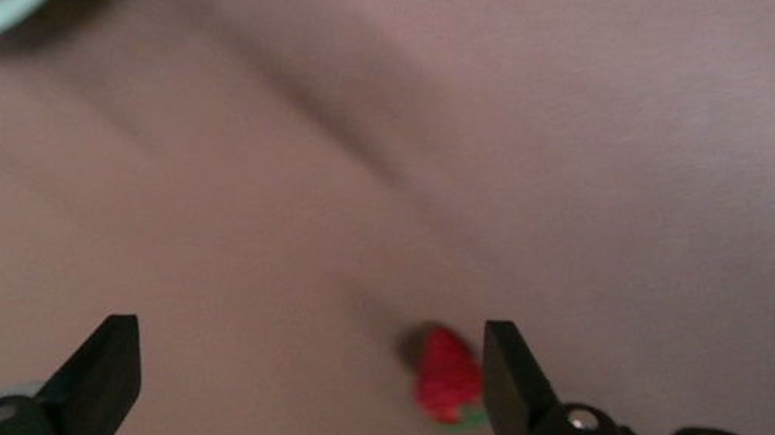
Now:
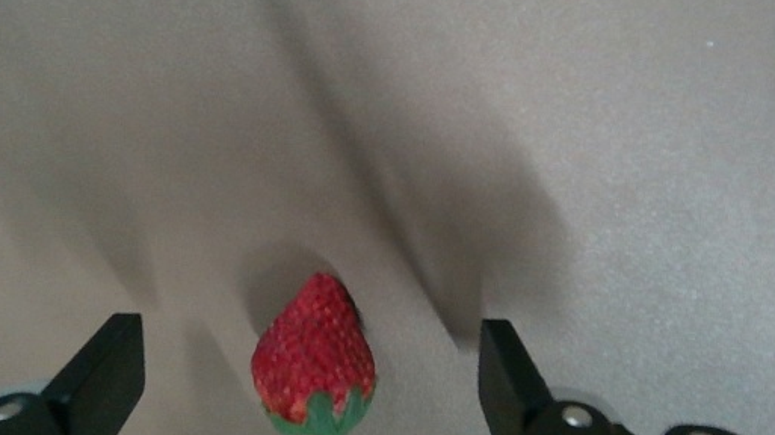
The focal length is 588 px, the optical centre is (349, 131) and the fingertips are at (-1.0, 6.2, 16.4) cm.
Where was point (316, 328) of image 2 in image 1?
[453, 367]
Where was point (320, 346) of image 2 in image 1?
[458, 377]
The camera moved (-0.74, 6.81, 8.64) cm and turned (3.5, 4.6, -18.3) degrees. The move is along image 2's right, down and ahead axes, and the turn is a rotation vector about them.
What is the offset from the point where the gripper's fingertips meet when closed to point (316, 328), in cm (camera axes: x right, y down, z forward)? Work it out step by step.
In image 1: (453, 367)
Lens distortion: small
Without the rotation = (453, 367) rotated by (-3.5, -4.6, 18.3) degrees = (321, 422)
Parallax in y = 422 - 328 = 94 px
Pixels from centre = 422 - 131 = 291 px
Depth = (focal length · move down - pixels from centre · move ahead) / parallax = (588 · 6.81 - 291 · 8.64) / 94 = (4004.28 - 2514.24) / 94 = 1490.04 / 94 = 15.9 cm
Right of the camera = (x - centre x) · depth / focal length = (316 - 349) · 15.9 / 588 = -0.9 cm
Down from the camera = (y - centre y) · depth / focal length = (328 - 131) · 15.9 / 588 = 5.3 cm
From the fingertips = (right, down, depth) - fingertips = (-0.9, 5.3, 15.9) - (-1.0, 6.2, 16.4) = (0.1, -0.9, -0.5) cm
Is that point where the fingertips would close? yes
